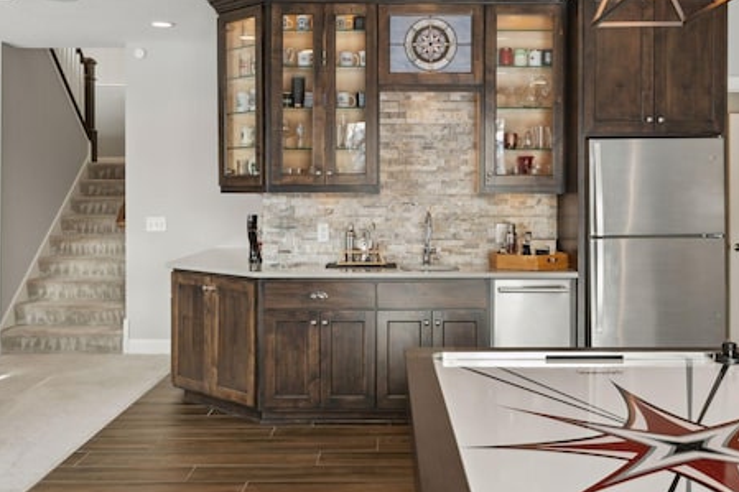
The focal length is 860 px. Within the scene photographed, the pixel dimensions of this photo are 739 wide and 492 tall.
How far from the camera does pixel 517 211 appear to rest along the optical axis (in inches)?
221

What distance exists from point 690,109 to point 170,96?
4.19 meters

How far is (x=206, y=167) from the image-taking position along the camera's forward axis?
7171 millimetres

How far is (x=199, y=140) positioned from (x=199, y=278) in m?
2.05

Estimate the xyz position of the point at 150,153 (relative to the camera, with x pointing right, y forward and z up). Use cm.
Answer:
(-183, 719, 77)

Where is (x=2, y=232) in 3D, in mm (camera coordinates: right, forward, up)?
(-3119, 7362, 115)

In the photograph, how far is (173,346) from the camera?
5700 millimetres

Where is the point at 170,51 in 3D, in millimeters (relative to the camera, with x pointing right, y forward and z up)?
(-1654, 7104, 1615)

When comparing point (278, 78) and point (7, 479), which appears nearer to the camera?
point (7, 479)

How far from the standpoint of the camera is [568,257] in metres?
5.21

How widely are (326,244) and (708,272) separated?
2382mm

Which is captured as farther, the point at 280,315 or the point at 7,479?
the point at 280,315

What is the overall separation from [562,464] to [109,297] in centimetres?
689

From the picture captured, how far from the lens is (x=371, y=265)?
214 inches

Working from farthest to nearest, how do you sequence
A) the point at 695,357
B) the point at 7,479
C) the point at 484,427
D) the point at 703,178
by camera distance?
the point at 703,178, the point at 7,479, the point at 695,357, the point at 484,427

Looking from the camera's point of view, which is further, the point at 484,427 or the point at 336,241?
the point at 336,241

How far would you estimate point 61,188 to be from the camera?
343 inches

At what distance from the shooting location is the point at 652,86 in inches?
194

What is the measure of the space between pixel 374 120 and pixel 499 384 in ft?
9.90

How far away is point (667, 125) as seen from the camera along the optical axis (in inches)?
195

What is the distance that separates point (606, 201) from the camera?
489cm

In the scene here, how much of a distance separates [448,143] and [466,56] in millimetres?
625

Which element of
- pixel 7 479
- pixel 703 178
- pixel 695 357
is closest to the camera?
pixel 695 357
